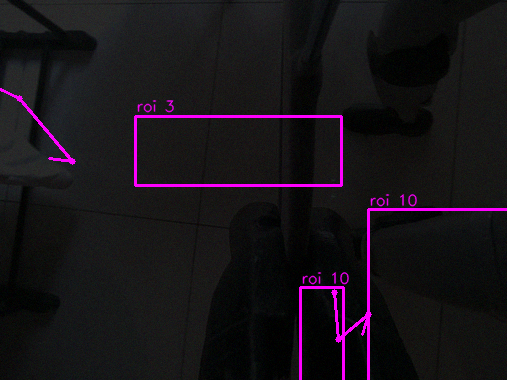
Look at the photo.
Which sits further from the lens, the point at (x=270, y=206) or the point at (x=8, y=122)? point at (x=8, y=122)
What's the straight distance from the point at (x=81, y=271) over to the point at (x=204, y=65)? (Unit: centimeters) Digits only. 61.2
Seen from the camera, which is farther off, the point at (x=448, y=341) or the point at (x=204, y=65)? point at (x=204, y=65)
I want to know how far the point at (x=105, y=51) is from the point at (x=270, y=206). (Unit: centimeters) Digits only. 88.2
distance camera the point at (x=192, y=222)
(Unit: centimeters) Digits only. 73.8
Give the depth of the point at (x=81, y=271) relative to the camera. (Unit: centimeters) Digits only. 82.3
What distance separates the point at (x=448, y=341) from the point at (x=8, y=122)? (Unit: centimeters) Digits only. 116.8
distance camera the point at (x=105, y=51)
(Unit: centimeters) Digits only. 80.1
